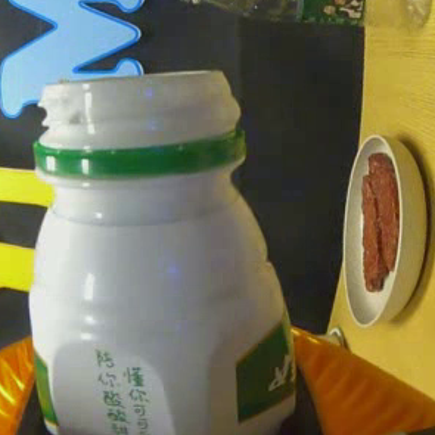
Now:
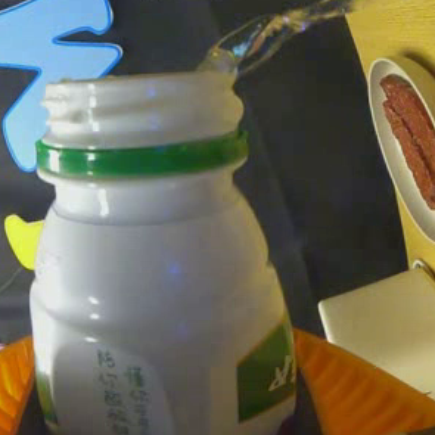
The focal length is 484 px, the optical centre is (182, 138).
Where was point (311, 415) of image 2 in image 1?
on the gripper
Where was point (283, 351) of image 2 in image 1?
on the gripper
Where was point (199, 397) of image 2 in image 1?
moved
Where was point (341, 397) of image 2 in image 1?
on the gripper
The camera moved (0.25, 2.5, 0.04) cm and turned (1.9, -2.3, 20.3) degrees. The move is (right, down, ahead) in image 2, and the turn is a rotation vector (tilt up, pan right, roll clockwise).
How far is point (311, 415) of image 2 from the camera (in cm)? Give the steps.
Match in image 1: it moves with the camera, so can't triangulate
Depth by eye ≈ 8.3 cm
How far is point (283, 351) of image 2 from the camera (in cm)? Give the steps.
Match in image 1: it moves with the camera, so can't triangulate
Depth by eye ≈ 8.8 cm
